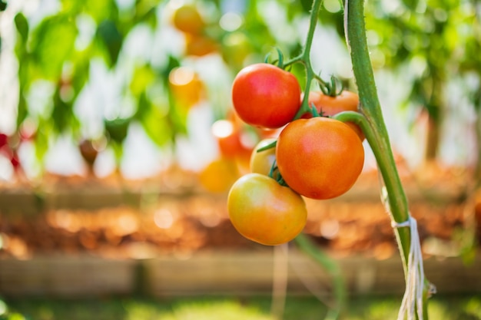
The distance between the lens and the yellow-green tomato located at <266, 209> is 680 mm.
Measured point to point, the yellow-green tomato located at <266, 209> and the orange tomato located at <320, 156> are 64 mm apart.
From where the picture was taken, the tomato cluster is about 661 mm away.
